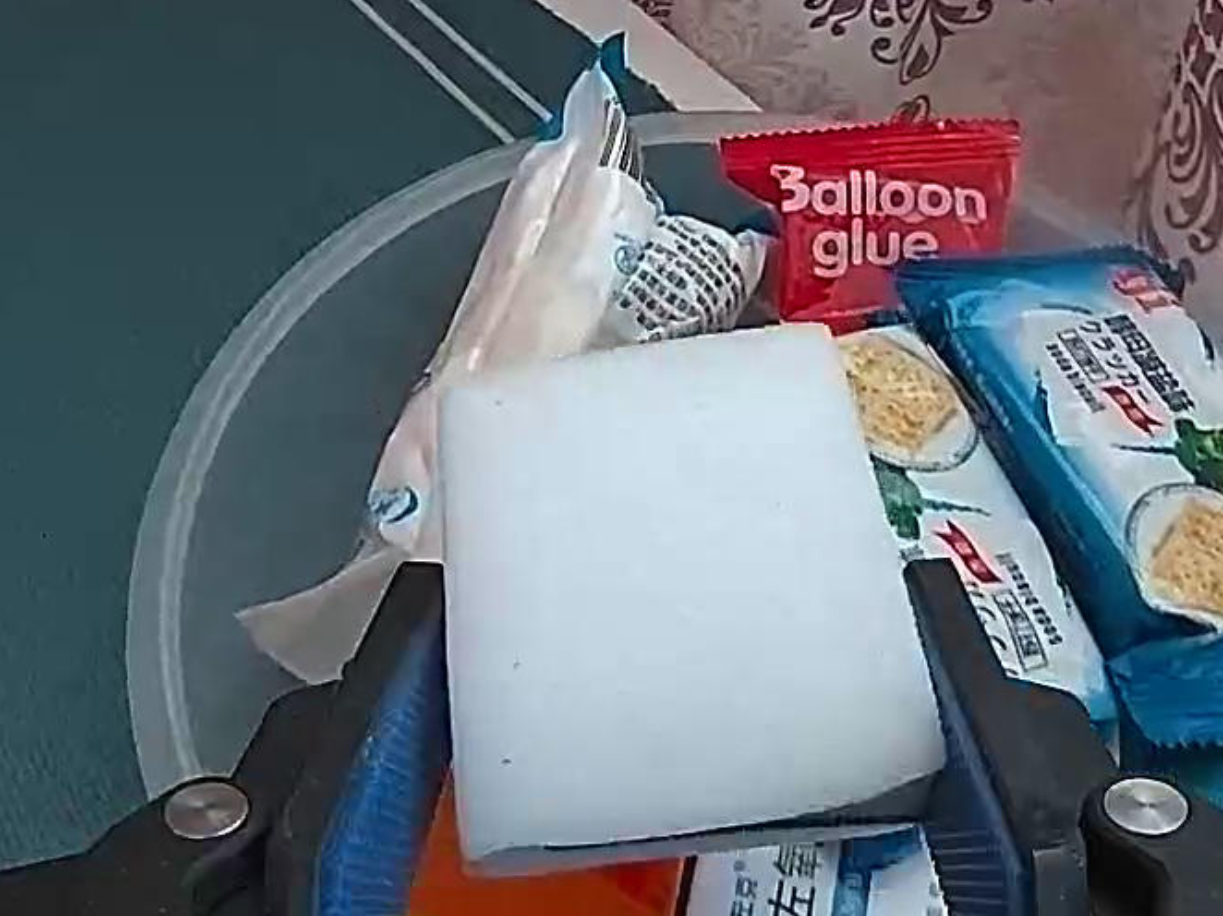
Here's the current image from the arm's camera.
Q1. What does the white sponge block @ (x=680, y=615) measure across, in centimetres?
A1. 4.4

Q2. Work out how far the white sponge block @ (x=680, y=615) is from the camera's viewpoint. (Unit: centimetres)
A2. 10.5

